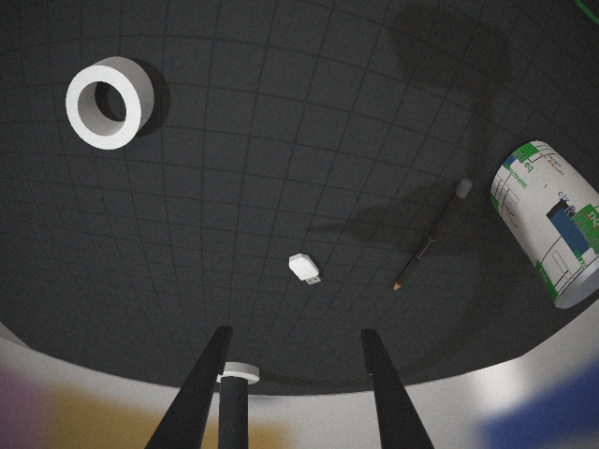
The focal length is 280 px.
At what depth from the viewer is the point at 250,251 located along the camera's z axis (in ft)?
0.73

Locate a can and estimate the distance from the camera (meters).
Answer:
(559,222), 0.120 meters

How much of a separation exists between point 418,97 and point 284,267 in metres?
0.17

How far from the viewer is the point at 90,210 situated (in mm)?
180

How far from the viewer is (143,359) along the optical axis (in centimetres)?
42.4

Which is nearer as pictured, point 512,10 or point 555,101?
point 512,10

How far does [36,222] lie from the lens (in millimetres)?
181

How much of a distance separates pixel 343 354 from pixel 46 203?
0.45 meters

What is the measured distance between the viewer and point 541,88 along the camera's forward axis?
129mm

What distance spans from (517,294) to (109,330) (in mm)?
641

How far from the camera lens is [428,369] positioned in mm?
601

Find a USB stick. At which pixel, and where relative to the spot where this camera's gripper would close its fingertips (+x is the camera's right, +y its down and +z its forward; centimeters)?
(304, 268), offset (0.6, -1.4, 10.4)

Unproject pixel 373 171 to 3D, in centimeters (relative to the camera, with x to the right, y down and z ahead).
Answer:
(4.9, -3.5, 17.7)

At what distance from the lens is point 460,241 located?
0.777 ft

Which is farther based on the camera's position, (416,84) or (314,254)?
(314,254)

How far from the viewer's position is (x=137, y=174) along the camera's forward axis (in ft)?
0.54

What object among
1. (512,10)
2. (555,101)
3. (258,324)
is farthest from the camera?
(258,324)

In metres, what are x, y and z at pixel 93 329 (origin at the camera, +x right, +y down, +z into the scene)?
(-0.324, 0.166, 0.338)

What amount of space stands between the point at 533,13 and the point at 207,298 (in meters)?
0.36
